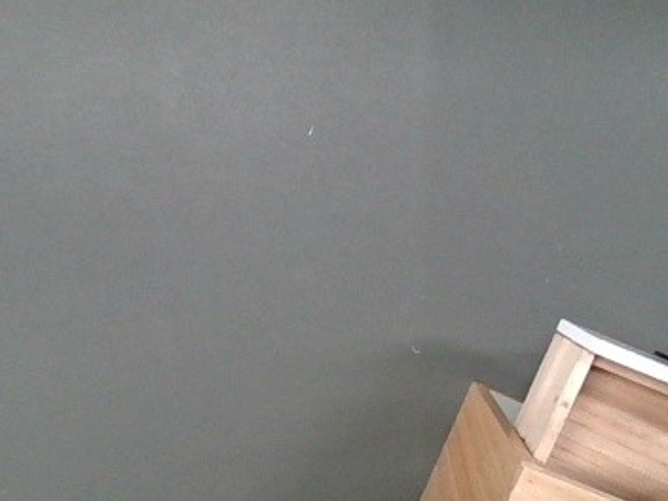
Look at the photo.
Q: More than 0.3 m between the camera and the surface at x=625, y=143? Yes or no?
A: Yes.
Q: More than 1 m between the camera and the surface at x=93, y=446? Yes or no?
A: No.
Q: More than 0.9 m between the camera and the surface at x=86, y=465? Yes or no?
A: No.
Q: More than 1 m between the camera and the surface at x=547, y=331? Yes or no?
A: No.
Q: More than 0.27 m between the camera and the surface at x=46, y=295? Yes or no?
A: Yes.
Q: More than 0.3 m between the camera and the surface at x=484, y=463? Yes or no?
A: Yes.
